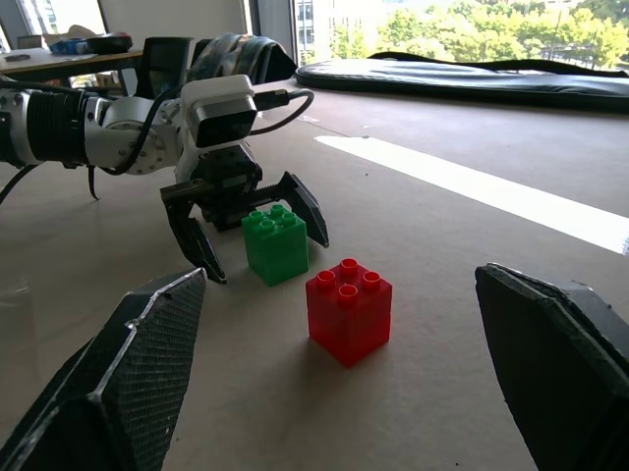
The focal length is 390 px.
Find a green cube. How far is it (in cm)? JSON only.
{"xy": [276, 239], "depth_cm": 24.7}
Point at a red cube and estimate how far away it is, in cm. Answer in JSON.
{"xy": [348, 296], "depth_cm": 17.9}
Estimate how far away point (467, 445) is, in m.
0.158
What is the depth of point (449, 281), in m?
0.249
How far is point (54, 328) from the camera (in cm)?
24.1
